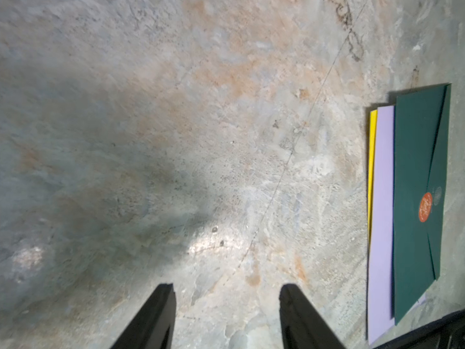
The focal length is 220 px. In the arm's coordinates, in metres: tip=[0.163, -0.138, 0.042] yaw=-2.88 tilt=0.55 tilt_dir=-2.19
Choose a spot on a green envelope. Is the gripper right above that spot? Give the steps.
Green envelope: at (415, 174)
Going straight down, the gripper lands at: (199, 252)
Gap right in the picture ≈ 0.229 m
Gap up in the picture ≈ 0.030 m
Picture right, in the arm's axes = (cos(yaw), sin(yaw)) = (cos(-2.88), sin(-2.88)) = (-0.966, -0.259)
Picture up, in the arm's axes = (-sin(yaw), cos(yaw)) = (0.259, -0.966)
Move = gap right × picture right + gap up × picture up = 0.229 × (-0.966, -0.259) + 0.030 × (0.259, -0.966) = (-0.213, -0.088) m
Goal = tip + move = (0.163, -0.138) + (-0.213, -0.088) = (-0.050, -0.226) m
Length of the move = √((-0.213)² + (-0.088)²) = 0.230 m
Lined up (within 0.02 m)? 0.230 ≥ 0.02, so no
